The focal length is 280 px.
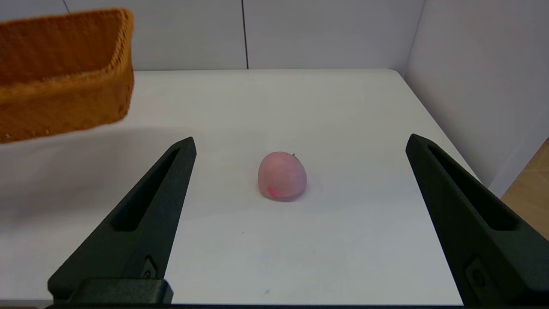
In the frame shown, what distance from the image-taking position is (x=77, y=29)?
0.372 metres

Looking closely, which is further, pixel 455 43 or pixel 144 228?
pixel 455 43

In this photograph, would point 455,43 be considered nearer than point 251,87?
Yes

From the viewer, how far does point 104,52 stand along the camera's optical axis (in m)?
0.389

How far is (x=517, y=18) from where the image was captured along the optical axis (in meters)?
0.348

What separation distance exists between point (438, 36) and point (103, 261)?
63.2 cm

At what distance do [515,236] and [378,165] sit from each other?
0.341 metres

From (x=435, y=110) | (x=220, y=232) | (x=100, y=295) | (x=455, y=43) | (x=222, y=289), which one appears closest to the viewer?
(x=100, y=295)

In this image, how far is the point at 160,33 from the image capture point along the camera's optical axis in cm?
63.4

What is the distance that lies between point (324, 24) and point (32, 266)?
636 millimetres

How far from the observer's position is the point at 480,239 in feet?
0.252

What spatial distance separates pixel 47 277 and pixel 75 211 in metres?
0.089

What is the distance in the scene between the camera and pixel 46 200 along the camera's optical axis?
1.204ft

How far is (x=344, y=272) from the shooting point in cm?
27.7

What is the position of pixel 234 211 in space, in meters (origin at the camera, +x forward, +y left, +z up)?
(0.343, 0.050, -0.068)

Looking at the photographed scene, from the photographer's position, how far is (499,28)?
1.231ft

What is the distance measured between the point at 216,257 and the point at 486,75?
0.445 metres

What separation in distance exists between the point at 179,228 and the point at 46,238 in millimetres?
155

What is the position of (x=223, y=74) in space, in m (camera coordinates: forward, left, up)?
(0.677, 0.126, 0.200)

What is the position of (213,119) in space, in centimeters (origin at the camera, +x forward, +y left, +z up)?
(51.8, 11.5, 6.8)

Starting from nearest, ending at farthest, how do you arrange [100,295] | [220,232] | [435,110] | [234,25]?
[100,295]
[220,232]
[435,110]
[234,25]

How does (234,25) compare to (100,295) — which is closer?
(100,295)

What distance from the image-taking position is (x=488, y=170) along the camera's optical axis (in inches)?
15.46
